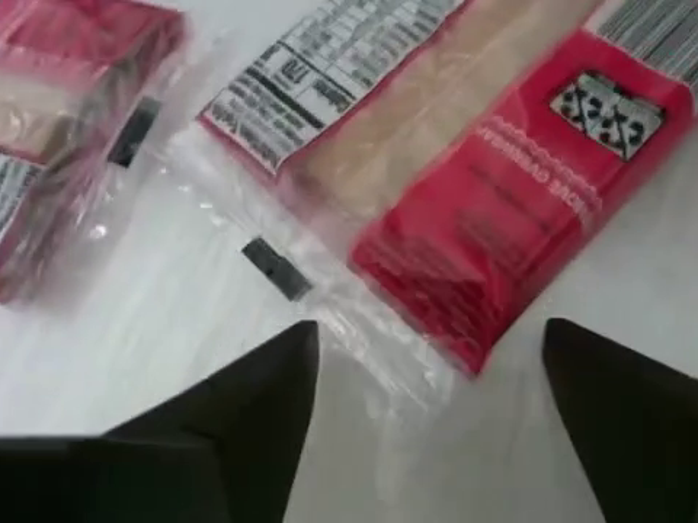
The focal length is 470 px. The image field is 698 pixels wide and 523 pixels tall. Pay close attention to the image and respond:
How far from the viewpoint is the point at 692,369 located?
0.097 metres

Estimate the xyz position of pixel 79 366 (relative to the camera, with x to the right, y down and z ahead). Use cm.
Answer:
(-7.1, 2.8, 13.0)

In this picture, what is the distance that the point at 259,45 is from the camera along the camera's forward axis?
0.504 ft

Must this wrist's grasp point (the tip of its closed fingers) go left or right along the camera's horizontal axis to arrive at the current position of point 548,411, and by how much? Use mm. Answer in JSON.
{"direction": "right", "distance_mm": 25}

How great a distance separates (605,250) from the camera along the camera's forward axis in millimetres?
109

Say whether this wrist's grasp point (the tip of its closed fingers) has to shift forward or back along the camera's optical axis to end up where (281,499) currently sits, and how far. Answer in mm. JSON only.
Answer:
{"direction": "back", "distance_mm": 25}

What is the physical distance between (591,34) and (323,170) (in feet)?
0.247

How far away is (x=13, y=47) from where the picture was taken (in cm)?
15.6

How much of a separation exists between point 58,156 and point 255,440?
0.110 meters

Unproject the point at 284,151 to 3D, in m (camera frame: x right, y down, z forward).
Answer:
(-0.017, -0.029, 0.126)

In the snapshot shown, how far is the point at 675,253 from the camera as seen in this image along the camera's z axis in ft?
0.345

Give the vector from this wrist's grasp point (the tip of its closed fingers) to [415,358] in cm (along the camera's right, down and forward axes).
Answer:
(-0.4, 0.3, 0.3)

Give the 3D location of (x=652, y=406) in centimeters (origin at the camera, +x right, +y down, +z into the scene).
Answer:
(4.5, 2.1, 6.5)

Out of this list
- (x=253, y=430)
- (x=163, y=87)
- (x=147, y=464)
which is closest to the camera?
(x=147, y=464)

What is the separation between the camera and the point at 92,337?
0.132 meters

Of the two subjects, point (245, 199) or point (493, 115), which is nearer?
point (493, 115)

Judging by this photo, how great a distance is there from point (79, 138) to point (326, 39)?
76mm

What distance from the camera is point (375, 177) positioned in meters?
0.117

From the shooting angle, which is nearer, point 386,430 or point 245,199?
point 386,430

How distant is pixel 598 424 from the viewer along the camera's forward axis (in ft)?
0.263

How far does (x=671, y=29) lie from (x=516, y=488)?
0.116 m

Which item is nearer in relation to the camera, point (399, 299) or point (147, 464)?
point (147, 464)

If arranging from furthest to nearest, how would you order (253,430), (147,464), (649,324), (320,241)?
(320,241) → (649,324) → (253,430) → (147,464)

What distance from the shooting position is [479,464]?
10.1 cm

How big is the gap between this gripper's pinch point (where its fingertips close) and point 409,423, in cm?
1.8

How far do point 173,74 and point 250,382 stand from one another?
0.118 metres

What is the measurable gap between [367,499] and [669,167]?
10.9 cm
